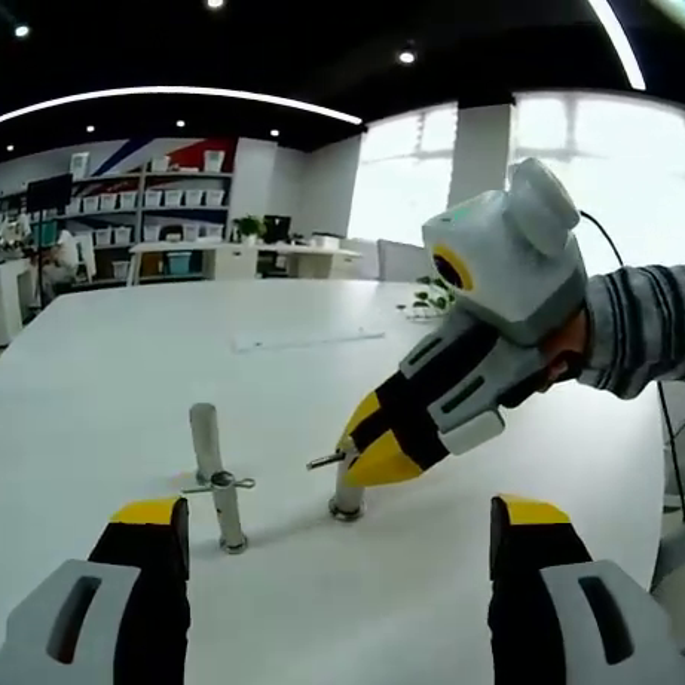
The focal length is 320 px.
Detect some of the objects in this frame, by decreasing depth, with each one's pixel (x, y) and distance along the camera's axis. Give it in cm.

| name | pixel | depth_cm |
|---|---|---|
| white storage bin | [190, 231] | 424.1 |
| white storage bin | [213, 198] | 423.3 |
| white storage bin | [213, 159] | 399.1 |
| white storage bin | [171, 198] | 386.8 |
| white storage bin | [121, 269] | 382.9 |
| white storage bin | [122, 235] | 371.5 |
| white storage bin | [152, 198] | 371.3 |
| white storage bin | [128, 199] | 354.6 |
| white storage bin | [109, 201] | 340.8 |
| green potted plant | [248, 229] | 301.5 |
| white desk | [223, 260] | 261.0 |
| gray chair | [398, 262] | 144.0 |

